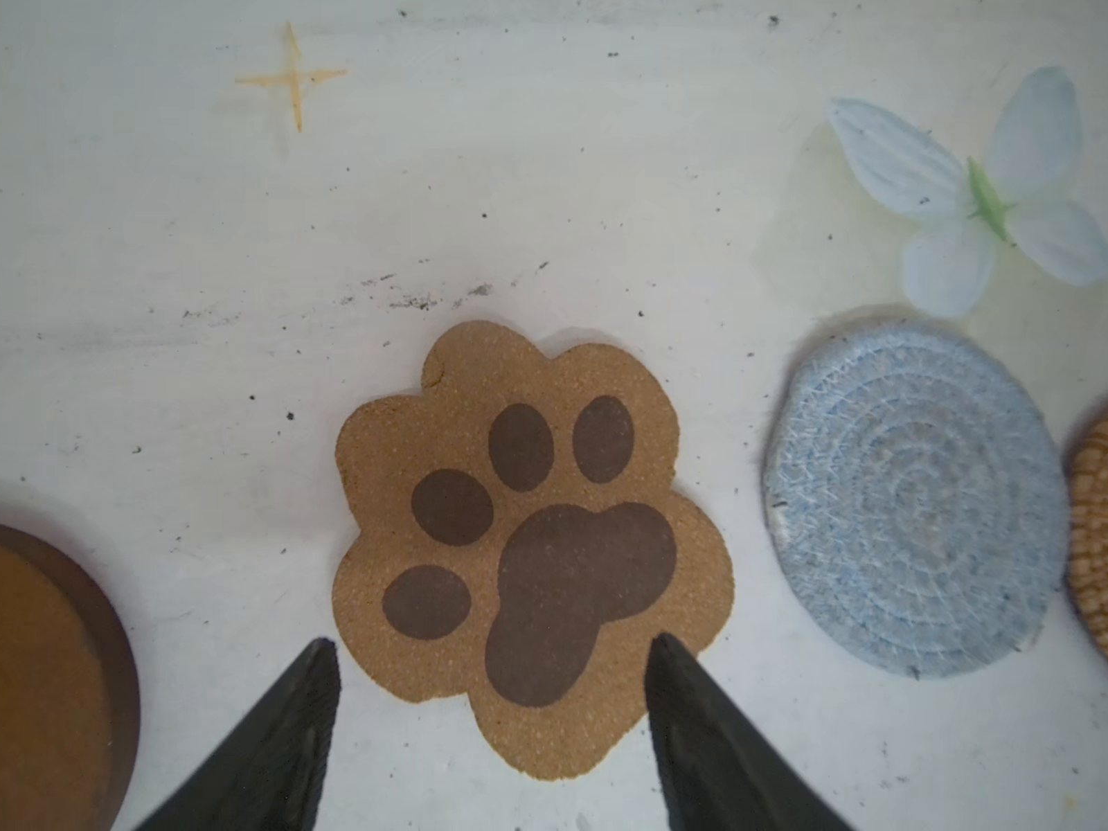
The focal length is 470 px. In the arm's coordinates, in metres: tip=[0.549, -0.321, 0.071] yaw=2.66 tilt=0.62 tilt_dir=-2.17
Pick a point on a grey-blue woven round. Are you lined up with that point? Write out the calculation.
Grey-blue woven round: pixel (915, 477)
Spot straight below the gripper: (478, 609)
Offset right in the image ≈ 0.145 m
Offset up in the image ≈ 0.035 m
Image right, in the arm's axes = (cos(yaw), sin(yaw)) = (cos(2.66), sin(2.66)) = (-0.886, 0.463)
Image up, in the arm's axes = (-sin(yaw), cos(yaw)) = (-0.463, -0.886)
Move = offset right × image right + offset up × image up = 0.145 × (-0.886, 0.463) + 0.035 × (-0.463, -0.886) = (-0.145, 0.036) m
Target = tip + move = (0.549, -0.321) + (-0.145, 0.036) = (0.404, -0.285) m
Distance to move = √((-0.145)² + 0.036²) = 0.149 m
Lined up (within 0.02 m)? 0.149 ≥ 0.02, so no
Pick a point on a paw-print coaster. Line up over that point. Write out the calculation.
Paw-print coaster: pixel (532, 552)
Spot straight below the gripper: (478, 609)
Offset right in the image ≈ 0.017 m
Offset up in the image ≈ 0.016 m
Image right, in the arm's axes = (cos(yaw), sin(yaw)) = (cos(2.66), sin(2.66)) = (-0.886, 0.463)
Image up, in the arm's axes = (-sin(yaw), cos(yaw)) = (-0.463, -0.886)
Move = offset right × image right + offset up × image up = 0.017 × (-0.886, 0.463) + 0.016 × (-0.463, -0.886) = (-0.022, -0.006) m
Target = tip + move = (0.549, -0.321) + (-0.022, -0.006) = (0.527, -0.327) m
Distance to move = √((-0.022)² + (-0.006)²) = 0.023 m
Already lined up (within 0.02 m)? 0.023 ≥ 0.02, so no
